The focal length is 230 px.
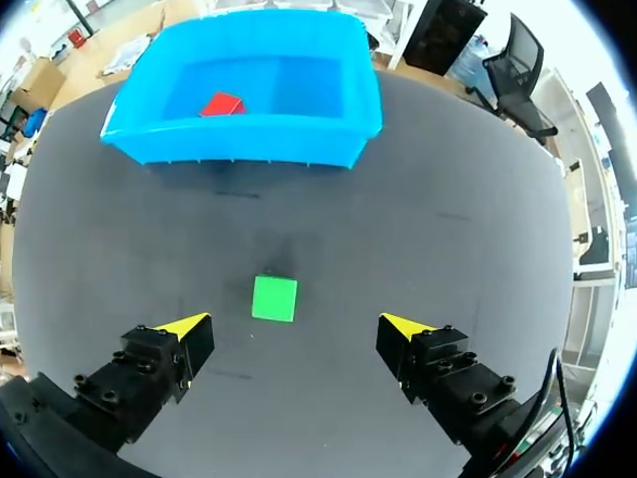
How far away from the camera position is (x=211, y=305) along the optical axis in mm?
170

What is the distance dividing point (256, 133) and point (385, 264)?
0.145m

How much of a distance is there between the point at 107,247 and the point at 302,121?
22.6cm

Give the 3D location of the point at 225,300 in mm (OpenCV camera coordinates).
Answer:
(-76, 51, 173)

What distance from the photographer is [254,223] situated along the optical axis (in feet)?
0.600

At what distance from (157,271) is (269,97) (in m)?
0.201

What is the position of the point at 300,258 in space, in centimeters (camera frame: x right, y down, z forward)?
(-1.5, 1.5, 18.3)

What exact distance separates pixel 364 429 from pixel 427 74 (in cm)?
173.4

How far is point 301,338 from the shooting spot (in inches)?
6.88

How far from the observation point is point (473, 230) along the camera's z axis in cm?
20.3

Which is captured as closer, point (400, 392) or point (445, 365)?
point (445, 365)

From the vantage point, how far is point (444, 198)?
204 millimetres

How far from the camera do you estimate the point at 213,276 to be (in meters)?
0.174

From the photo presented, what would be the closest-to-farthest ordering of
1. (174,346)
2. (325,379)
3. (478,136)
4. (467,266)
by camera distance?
1. (174,346)
2. (325,379)
3. (467,266)
4. (478,136)

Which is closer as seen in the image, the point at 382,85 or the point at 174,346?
the point at 174,346

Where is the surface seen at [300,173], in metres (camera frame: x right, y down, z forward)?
(-0.016, -0.057, 0.192)

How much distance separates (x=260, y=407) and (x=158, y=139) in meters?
0.244

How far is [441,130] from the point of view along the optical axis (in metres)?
0.216

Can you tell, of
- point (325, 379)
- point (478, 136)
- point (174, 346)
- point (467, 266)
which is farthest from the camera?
point (478, 136)

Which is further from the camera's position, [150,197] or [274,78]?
[274,78]

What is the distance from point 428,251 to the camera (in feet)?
0.639

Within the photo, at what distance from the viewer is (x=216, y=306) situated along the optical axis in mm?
171

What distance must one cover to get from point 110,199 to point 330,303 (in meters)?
0.253
